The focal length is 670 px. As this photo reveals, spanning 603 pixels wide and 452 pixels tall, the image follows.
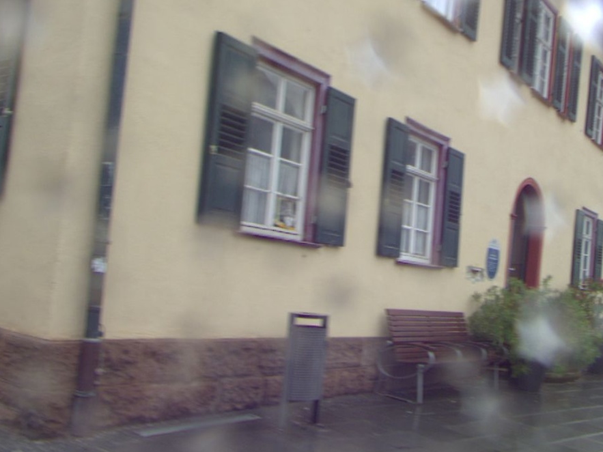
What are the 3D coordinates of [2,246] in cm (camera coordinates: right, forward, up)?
(-215, 512, -15)

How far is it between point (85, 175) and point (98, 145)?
24 cm

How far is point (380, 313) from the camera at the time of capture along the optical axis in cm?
774

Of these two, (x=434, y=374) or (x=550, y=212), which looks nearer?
(x=434, y=374)

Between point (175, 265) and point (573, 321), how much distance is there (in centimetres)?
569

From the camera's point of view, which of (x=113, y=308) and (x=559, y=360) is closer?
(x=113, y=308)

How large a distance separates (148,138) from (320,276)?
93.5 inches

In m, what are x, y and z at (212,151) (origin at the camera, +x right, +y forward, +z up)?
(-0.71, 5.62, 0.58)

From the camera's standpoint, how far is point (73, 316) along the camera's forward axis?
4798mm

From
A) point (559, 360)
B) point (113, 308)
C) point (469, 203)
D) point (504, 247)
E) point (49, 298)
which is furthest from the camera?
point (504, 247)

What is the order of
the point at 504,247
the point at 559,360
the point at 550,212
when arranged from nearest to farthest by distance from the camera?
the point at 559,360, the point at 504,247, the point at 550,212

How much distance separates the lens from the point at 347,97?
6997mm

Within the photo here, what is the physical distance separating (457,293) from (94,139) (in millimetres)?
5854

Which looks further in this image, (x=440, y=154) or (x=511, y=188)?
(x=511, y=188)

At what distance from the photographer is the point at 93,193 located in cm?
492

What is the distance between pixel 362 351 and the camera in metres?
7.29

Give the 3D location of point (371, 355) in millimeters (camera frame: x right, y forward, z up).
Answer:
(790, 7481, -1401)

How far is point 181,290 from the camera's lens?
18.1 ft

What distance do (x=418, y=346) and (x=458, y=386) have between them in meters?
1.86

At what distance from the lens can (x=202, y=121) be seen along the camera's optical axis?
569 cm

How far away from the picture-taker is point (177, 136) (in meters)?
5.50

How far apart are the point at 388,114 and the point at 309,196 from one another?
1.67m

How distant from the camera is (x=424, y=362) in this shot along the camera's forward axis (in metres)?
7.20
